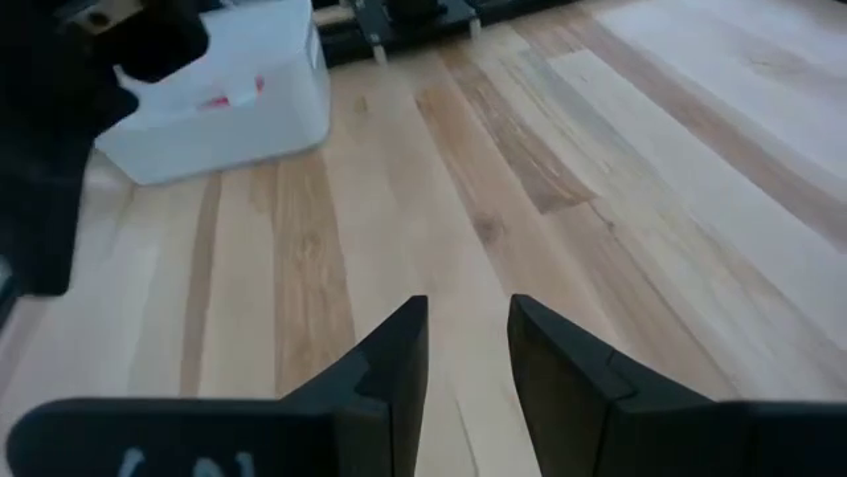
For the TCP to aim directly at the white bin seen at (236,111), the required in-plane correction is 15.9 centimeters to the left and 3.3 centimeters up.
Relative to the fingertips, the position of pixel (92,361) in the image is lower.
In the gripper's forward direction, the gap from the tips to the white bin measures 24.5 centimeters.
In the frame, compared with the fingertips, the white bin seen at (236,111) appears higher.
